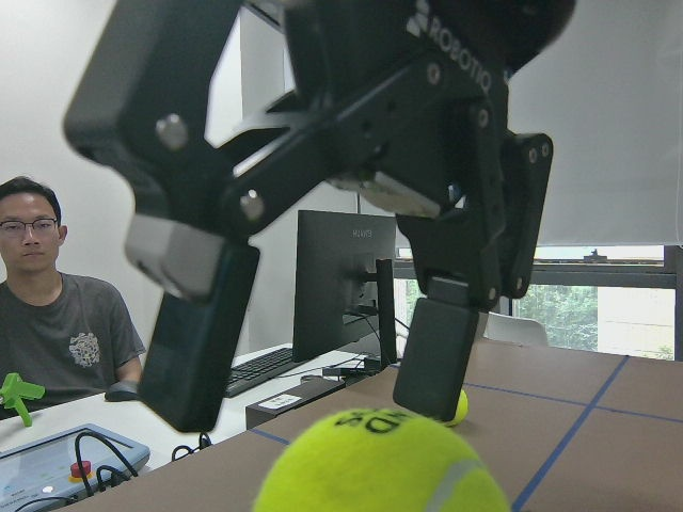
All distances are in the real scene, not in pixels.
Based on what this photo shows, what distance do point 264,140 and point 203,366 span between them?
50 mm

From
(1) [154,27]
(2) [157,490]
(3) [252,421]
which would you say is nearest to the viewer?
(1) [154,27]

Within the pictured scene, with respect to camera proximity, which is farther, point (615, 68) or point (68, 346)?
point (615, 68)

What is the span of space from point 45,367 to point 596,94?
8.041 feet

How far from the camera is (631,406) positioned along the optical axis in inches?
32.13

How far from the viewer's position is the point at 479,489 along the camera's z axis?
0.103 meters

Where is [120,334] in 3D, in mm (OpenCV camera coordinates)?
(-675, 232, 1510)

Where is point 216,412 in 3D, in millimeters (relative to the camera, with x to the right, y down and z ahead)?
(-26, 32, 104)

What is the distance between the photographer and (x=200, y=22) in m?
0.081

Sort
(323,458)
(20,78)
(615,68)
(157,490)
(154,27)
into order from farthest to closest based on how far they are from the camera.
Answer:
1. (615,68)
2. (20,78)
3. (157,490)
4. (323,458)
5. (154,27)

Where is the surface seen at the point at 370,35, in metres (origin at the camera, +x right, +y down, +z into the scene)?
(0.006, -0.049, 0.108)

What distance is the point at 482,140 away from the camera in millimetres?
141

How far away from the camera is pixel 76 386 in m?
1.395

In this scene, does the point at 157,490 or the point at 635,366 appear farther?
the point at 635,366

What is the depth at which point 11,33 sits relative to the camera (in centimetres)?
208.0

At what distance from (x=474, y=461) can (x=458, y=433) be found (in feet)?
2.190

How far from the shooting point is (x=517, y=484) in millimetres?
581

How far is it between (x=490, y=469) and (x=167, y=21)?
651mm

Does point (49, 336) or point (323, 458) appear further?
point (49, 336)

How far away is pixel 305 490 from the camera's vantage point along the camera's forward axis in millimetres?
92

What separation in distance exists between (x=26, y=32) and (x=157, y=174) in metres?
2.622

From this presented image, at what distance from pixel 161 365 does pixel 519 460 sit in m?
0.648

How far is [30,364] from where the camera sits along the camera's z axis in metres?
1.337
